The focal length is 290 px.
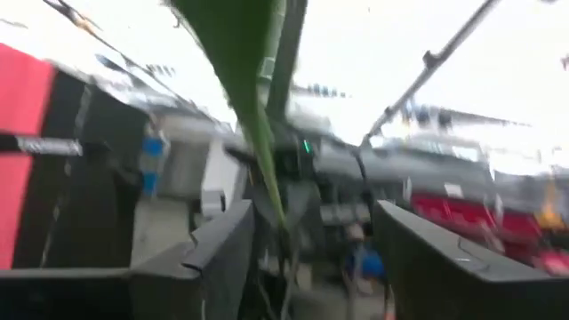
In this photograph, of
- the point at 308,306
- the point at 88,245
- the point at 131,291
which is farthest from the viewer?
the point at 308,306

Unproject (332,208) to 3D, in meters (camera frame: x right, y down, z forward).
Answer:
(0.042, 0.043, 0.264)

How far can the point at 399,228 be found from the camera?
0.083 m

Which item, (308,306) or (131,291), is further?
(308,306)

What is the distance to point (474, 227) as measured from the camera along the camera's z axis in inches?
144.16

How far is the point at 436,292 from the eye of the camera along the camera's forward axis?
67 millimetres

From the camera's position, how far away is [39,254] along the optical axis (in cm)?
192.0

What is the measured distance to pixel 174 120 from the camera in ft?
15.621

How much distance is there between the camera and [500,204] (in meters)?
3.825

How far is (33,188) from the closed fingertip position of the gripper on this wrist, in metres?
2.357

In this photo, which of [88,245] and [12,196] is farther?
[88,245]

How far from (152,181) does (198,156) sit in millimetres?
865

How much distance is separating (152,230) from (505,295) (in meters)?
4.849

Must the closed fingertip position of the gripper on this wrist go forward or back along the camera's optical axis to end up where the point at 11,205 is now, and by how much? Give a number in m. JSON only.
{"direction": "forward", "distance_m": 1.533}

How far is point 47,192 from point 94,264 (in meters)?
0.825

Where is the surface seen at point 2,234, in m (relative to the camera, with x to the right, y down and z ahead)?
(-1.619, 0.416, 1.626)

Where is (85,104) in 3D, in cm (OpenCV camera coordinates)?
(-149.7, -42.5, 212.6)

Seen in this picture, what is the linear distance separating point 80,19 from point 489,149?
524.3 cm

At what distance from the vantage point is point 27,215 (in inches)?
70.84

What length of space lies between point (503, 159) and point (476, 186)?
596 mm

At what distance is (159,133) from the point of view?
14.850 ft

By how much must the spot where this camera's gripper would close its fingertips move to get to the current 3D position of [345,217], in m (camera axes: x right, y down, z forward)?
(0.044, 0.033, 0.154)

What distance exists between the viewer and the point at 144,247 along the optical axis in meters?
3.897

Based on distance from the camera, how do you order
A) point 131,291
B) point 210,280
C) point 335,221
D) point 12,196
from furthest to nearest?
point 12,196 → point 335,221 → point 210,280 → point 131,291

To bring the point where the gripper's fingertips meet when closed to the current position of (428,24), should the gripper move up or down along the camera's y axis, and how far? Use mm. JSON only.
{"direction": "up", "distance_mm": 943}

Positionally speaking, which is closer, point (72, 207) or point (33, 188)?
point (33, 188)

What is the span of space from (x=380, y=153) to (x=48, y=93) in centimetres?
424.5
